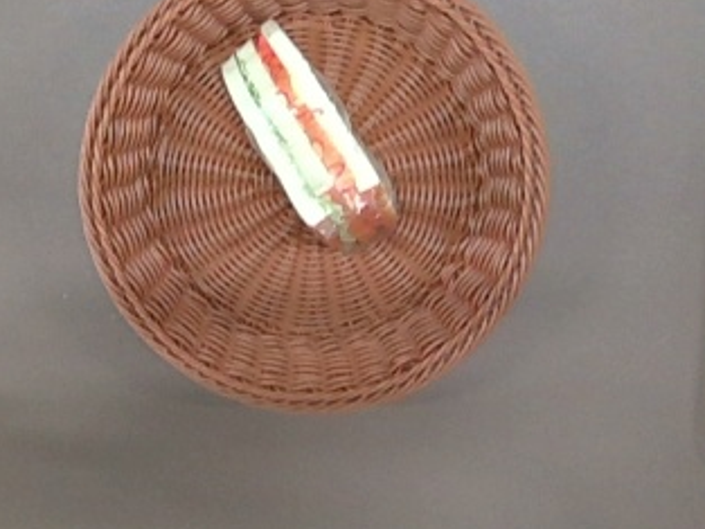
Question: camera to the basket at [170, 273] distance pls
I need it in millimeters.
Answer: 586 millimeters, roughly.

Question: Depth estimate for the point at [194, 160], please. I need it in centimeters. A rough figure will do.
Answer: Approximately 58 centimeters.

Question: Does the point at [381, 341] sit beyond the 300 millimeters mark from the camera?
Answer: yes

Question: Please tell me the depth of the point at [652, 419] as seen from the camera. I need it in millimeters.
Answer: It's roughly 643 millimeters from the lens.

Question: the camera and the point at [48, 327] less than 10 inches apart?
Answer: no

